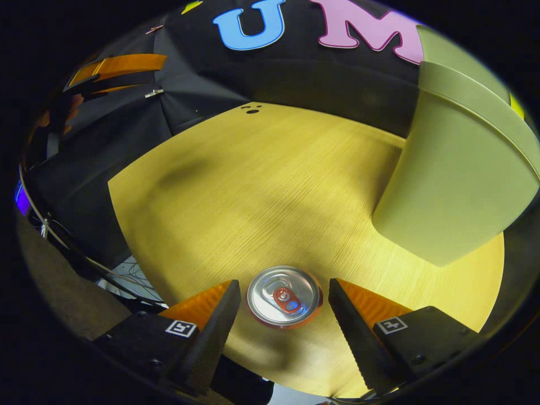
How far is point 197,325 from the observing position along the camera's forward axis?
7.2 centimetres

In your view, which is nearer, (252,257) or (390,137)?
(252,257)

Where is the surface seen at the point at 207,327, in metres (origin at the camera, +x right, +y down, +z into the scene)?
(-0.036, 0.076, 0.071)

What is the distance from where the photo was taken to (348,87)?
42.3cm

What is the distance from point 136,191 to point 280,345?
495 mm

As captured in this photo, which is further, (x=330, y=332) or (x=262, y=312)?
(x=330, y=332)

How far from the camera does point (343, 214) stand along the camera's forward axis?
27.6 cm

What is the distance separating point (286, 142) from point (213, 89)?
0.622 metres

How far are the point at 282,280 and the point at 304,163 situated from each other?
1.022 feet

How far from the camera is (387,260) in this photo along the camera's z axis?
0.207m

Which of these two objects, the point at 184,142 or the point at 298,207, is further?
the point at 184,142

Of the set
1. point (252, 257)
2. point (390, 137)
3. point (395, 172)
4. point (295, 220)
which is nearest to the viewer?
point (395, 172)

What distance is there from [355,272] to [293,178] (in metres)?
0.224

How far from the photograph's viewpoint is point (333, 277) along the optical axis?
0.670 ft

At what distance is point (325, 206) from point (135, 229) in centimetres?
38.0

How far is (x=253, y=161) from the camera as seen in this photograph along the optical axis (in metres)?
0.401

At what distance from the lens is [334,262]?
219 mm

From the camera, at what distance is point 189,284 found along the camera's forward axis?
0.216m

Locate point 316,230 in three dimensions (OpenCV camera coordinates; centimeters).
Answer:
(6.8, 4.7, 25.9)

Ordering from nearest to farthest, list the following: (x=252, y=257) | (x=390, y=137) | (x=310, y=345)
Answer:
(x=310, y=345)
(x=252, y=257)
(x=390, y=137)

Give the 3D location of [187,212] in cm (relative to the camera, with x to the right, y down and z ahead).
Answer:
(-15.5, 1.9, 31.3)

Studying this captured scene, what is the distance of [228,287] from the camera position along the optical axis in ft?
0.432

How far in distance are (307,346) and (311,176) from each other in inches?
12.66
